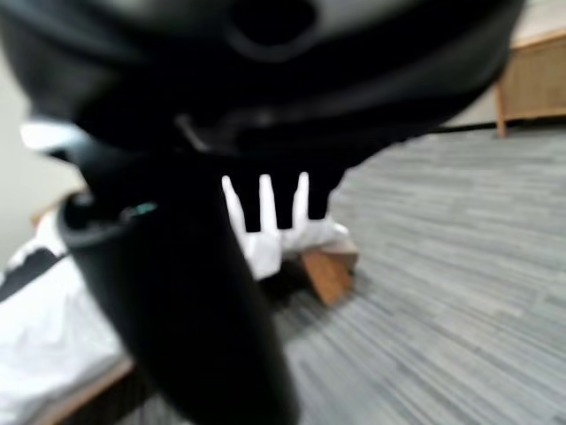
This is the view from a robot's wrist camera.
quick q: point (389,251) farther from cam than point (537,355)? yes
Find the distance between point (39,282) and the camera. about 65.8 centimeters
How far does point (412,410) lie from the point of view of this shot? about 64.1 centimeters
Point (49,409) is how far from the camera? about 74.9 centimeters
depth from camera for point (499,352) about 66.8 centimeters
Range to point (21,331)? about 64.5 centimeters
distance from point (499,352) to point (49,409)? about 123.0 centimeters
